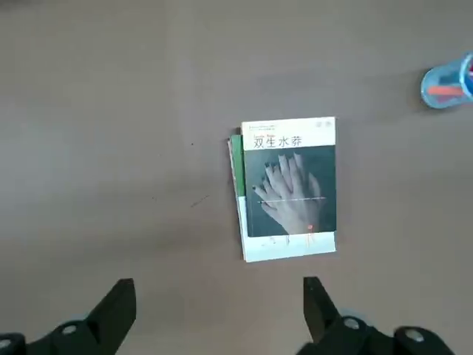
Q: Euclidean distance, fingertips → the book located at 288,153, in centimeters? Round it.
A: 38
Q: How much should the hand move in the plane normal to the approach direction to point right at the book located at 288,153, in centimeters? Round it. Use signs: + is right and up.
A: 10, 6
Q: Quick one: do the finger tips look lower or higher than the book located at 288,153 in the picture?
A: lower
